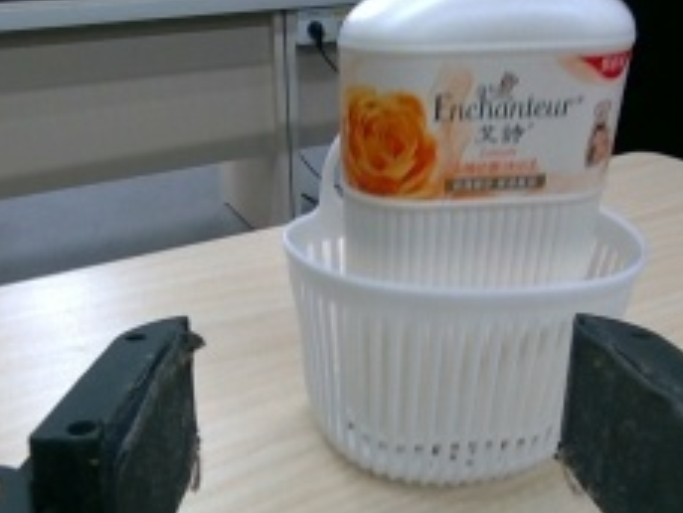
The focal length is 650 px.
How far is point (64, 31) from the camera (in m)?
1.424
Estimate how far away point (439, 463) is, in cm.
25.9
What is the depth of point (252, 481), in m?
0.274
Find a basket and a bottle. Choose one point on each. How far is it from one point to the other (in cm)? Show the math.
Basket: at (433, 362), depth ≈ 23.6 cm
Bottle: at (487, 46), depth ≈ 20.1 cm
Difference across the image ≈ 10.2 cm
Depth difference = 23.6 − 20.1 = 3.5 cm
Straight-line distance = √(difference across the image² + depth difference²) = √(10.2² + 3.5²) = 10.8 cm
